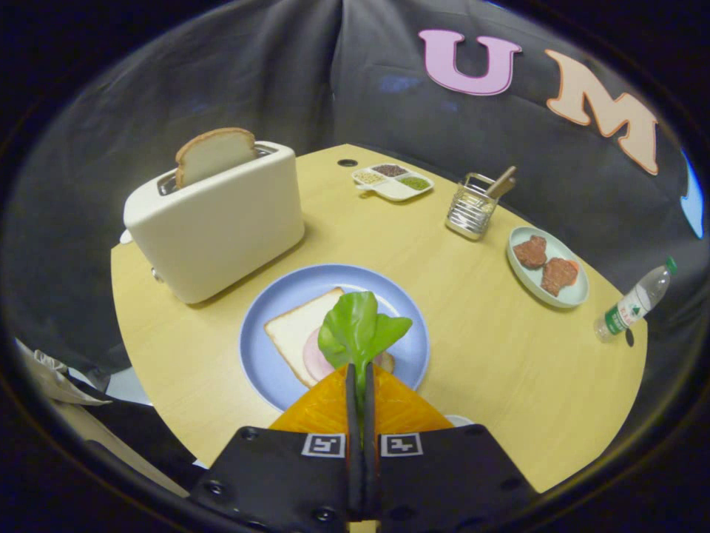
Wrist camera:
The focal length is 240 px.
1. Check whether the camera can see a toaster. Return a boolean.
True
2. Depth estimate for the spot at pixel (x=393, y=96), please. Use a full sentence.
Along the camera's viewing axis, the spot at pixel (x=393, y=96) is 22.0 inches out.
3. is there a blue plate here
Return a boolean.
True
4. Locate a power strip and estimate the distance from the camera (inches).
I can't answer that: there isn't a power strip in the photo.
5. Give a pixel on any bread, and its distance along the optical axis in inches.
(x=295, y=333), 9.6 inches
